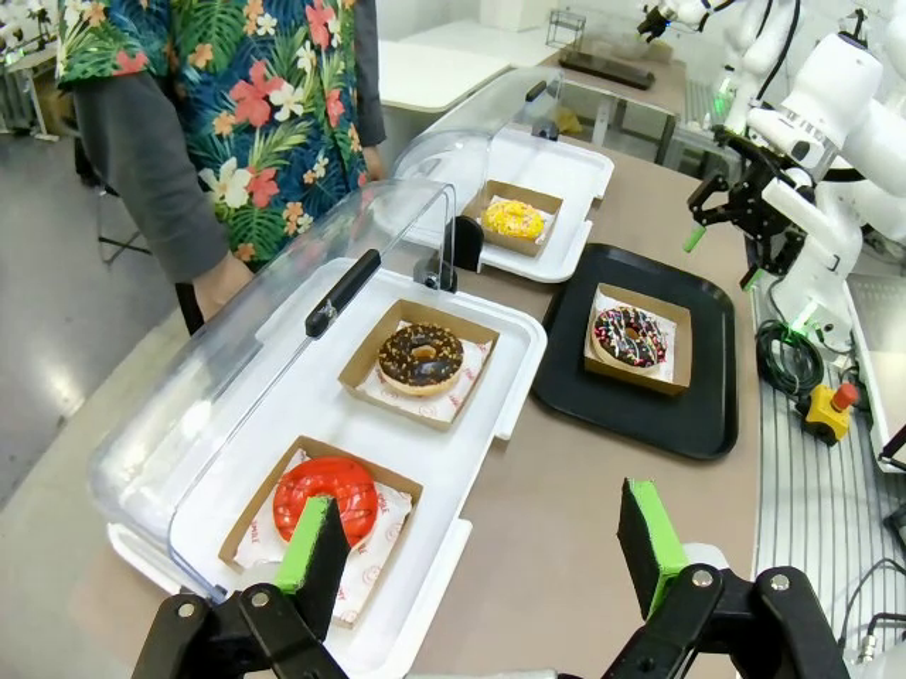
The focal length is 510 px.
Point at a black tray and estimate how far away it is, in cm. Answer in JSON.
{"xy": [694, 425], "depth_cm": 55.7}
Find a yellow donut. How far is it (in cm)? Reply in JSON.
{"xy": [511, 218], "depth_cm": 74.5}
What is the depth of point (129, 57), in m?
0.380
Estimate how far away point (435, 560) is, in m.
0.410
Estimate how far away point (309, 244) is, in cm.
43.9
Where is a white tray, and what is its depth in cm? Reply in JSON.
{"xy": [571, 173], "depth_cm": 91.0}
